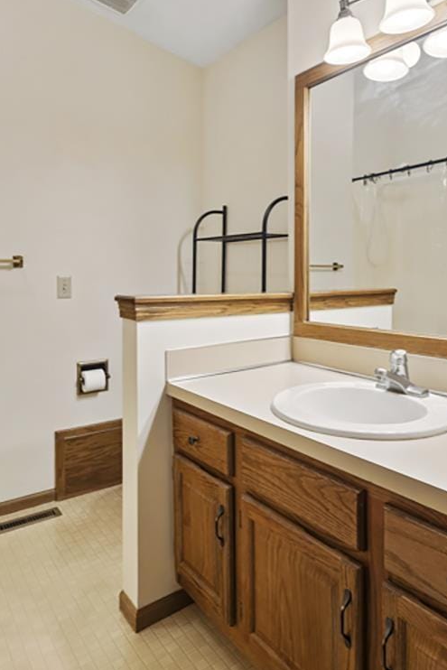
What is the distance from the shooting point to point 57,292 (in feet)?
7.85

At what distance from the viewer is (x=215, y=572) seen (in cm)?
137

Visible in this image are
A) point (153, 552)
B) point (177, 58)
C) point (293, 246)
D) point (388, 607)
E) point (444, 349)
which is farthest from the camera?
point (177, 58)

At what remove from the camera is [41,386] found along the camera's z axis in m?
2.38

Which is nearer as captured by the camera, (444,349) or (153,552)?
(444,349)

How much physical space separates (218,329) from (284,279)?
0.83 metres

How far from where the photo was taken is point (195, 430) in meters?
1.42

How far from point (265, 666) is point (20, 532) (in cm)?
141

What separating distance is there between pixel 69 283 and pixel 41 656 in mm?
1583

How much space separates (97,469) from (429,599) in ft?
6.77

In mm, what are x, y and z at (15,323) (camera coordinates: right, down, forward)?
(-992, -55, 2292)

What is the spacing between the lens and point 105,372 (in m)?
2.55

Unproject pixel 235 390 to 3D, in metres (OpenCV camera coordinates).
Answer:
(0.04, 0.16, 1.39)

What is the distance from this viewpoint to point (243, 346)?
65.9 inches

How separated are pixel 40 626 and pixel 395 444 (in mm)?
1389

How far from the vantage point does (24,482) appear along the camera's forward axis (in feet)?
7.78

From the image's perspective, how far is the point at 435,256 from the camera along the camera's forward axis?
4.46 feet

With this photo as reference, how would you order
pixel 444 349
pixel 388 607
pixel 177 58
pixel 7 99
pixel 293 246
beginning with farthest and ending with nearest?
pixel 177 58
pixel 7 99
pixel 293 246
pixel 444 349
pixel 388 607

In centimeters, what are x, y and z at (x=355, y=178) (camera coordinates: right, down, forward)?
(46, -55, 161)

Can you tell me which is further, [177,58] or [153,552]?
[177,58]

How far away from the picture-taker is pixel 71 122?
2373 millimetres

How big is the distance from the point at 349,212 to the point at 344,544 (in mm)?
1127

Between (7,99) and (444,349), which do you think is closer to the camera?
(444,349)
